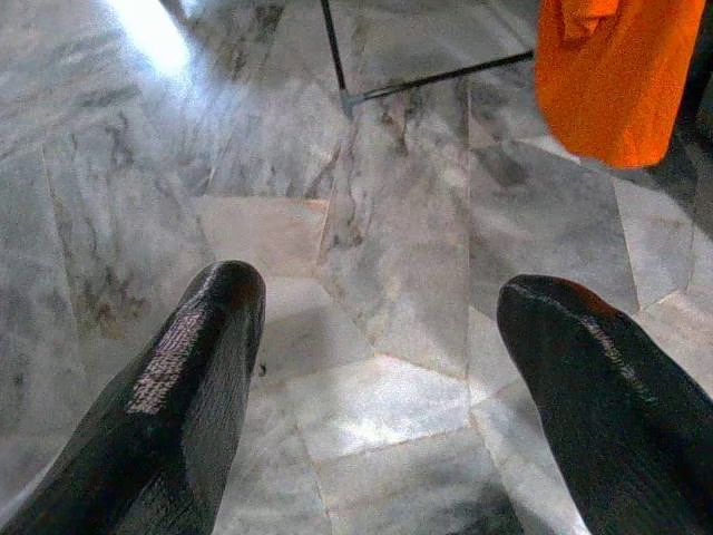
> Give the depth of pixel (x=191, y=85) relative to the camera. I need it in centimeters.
128.9
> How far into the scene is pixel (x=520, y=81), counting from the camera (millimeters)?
1152
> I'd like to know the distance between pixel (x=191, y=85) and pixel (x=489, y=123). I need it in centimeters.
84.0
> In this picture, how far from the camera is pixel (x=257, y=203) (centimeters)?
101.7
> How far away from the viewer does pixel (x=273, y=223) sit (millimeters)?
980
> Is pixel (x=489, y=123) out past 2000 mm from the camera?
No
